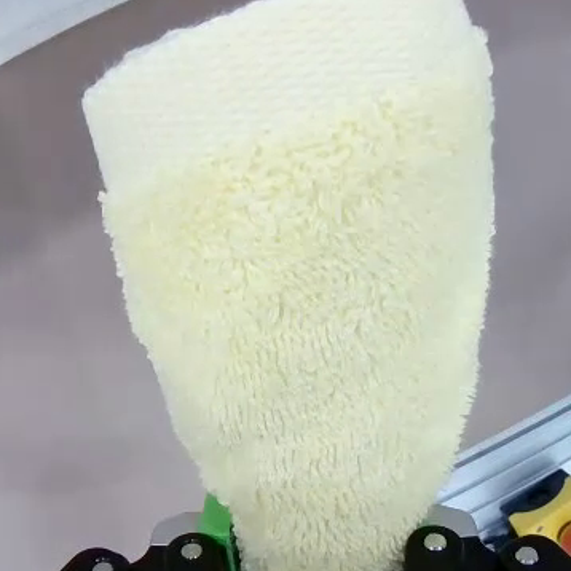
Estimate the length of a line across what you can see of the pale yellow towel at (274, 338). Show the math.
Physical span ≈ 6.0 cm
Endpoints: (155, 370), (488, 282)
Span in the image = √((488 − 155)² + (370 − 282)²) = 344 px
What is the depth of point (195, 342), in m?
0.090
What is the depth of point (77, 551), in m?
0.323
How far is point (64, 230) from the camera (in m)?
0.279
